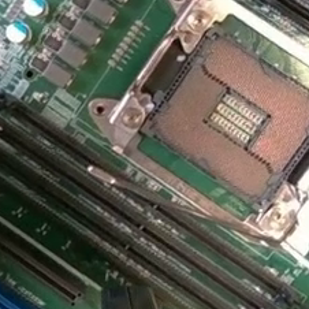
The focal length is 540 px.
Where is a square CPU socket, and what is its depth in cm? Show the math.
Pixel: (235, 113)
Edge pixels: (176, 77), (299, 159)
Size in pixels = √((299 - 176)² + (159 - 77)²) = 148 px
Actual size ≈ 5.8 cm
Depth = focal length × actual size / size in pixels = 540 × 5.8 / 148 = 21.2 cm
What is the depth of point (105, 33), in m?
0.222
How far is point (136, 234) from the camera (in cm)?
22.2
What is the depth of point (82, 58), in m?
0.216
